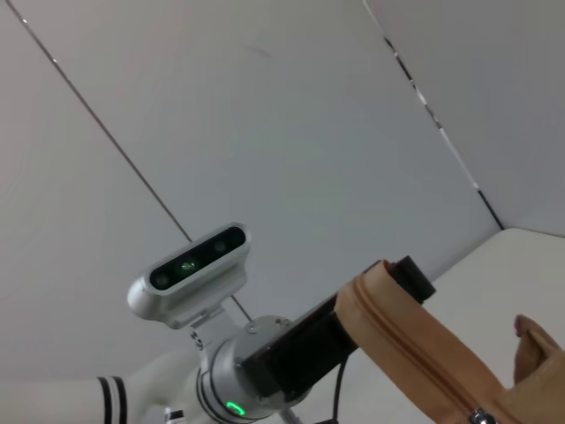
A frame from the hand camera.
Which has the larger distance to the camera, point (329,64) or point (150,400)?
point (329,64)
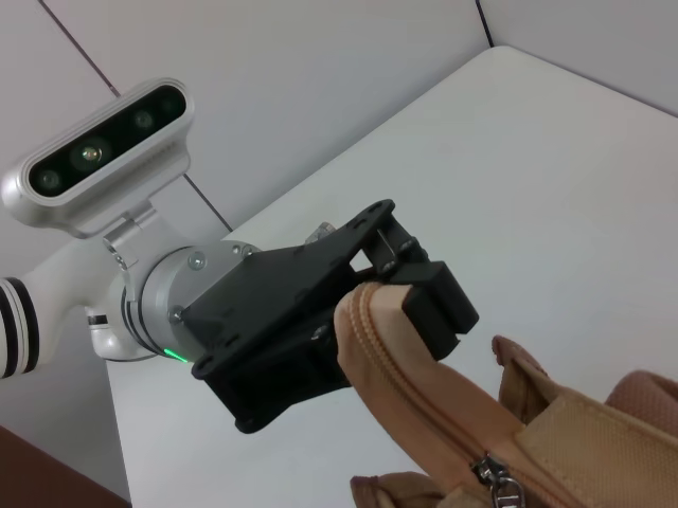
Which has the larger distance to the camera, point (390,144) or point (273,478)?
point (390,144)
